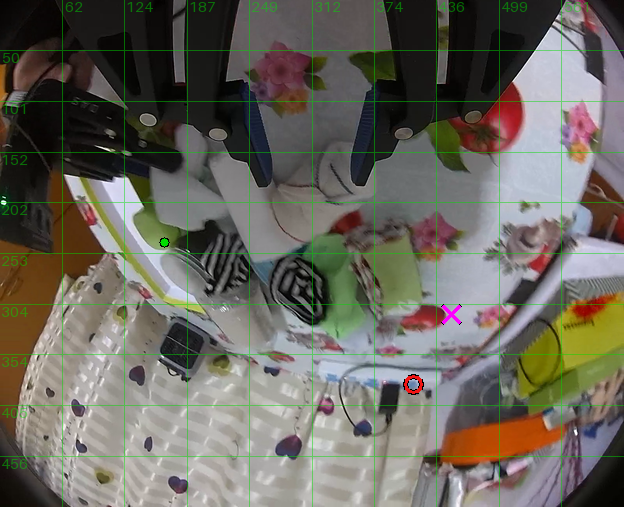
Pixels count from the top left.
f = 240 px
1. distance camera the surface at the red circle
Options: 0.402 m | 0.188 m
0.402 m
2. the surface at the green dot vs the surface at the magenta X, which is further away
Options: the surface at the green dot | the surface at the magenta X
the surface at the magenta X
